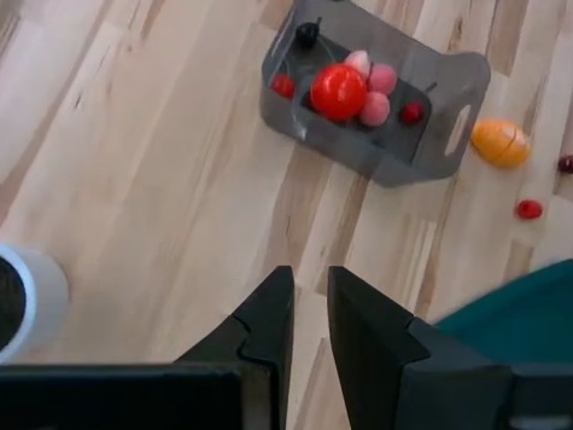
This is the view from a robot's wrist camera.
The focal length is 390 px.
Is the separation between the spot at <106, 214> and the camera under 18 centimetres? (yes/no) No.
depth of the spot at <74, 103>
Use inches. It's roughly 14.4 inches from the lens.
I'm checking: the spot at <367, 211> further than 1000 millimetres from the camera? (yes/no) No.
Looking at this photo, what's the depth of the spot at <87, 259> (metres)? About 0.349 metres.
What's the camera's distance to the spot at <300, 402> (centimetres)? Looks like 37.0 centimetres.
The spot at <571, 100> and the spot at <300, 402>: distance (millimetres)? I get 488 millimetres.
